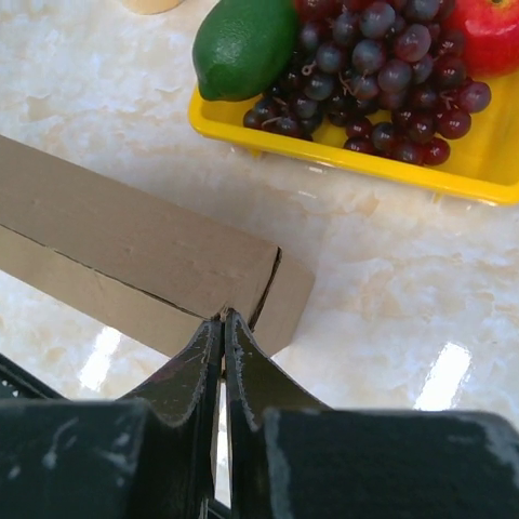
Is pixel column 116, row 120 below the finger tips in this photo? Nope.
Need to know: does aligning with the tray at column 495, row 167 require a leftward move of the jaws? Nope.
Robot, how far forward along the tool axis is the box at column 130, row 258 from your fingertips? About 4 centimeters, forward only.
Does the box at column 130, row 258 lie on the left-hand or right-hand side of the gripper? Left, I think.
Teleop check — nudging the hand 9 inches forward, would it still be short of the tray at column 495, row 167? Nope.
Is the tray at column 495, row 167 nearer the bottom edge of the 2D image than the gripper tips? Nope.
